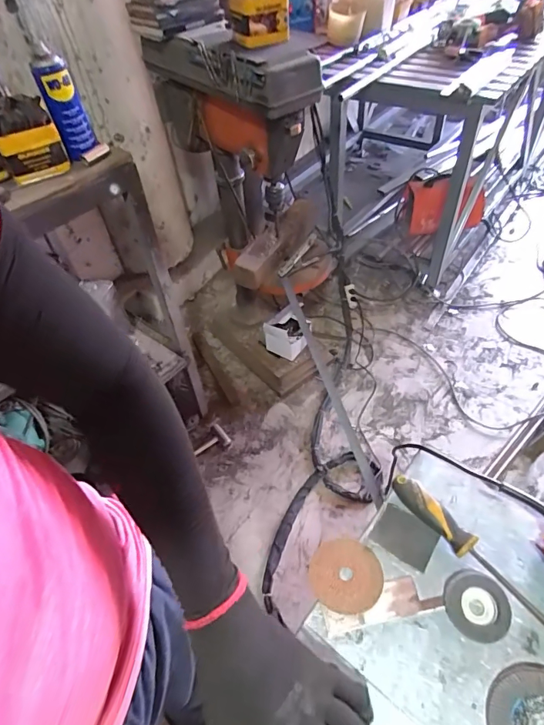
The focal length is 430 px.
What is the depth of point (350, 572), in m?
0.51
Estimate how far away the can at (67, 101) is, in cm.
86.7
